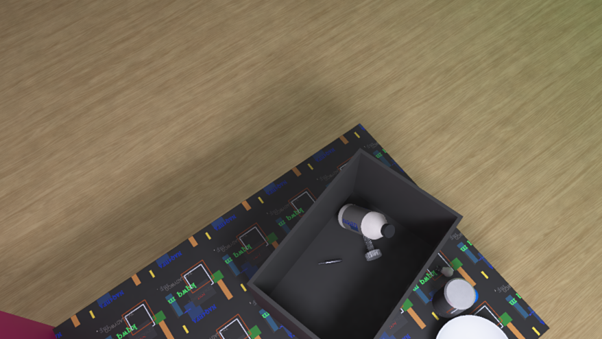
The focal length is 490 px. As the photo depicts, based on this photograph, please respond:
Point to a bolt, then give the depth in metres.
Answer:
[371,250], 1.167 metres

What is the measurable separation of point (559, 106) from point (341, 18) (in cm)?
105.9

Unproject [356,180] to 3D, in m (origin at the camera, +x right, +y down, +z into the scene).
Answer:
(0.137, 0.028, 1.195)

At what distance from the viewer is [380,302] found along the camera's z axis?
1.139 meters

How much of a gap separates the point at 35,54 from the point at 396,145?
5.649 feet

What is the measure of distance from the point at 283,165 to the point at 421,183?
1.852 feet

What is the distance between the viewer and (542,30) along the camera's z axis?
228.9 centimetres

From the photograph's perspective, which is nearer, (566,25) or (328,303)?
(328,303)

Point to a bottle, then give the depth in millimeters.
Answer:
(365, 221), 1092 millimeters

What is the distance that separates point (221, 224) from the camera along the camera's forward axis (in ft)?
4.042

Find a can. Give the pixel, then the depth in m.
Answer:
(454,298), 1.023 m

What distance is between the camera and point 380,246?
119.7 centimetres

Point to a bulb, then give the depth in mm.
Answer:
(445, 270), 1151 mm

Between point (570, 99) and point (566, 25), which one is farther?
point (566, 25)

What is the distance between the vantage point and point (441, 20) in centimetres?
232.6

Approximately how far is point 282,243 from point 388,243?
33.7 cm

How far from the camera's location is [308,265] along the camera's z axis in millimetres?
1180

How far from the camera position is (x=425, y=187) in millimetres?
1954

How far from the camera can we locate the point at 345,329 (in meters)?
1.114

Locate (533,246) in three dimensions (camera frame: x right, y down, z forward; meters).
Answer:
(0.881, 0.290, 1.843)
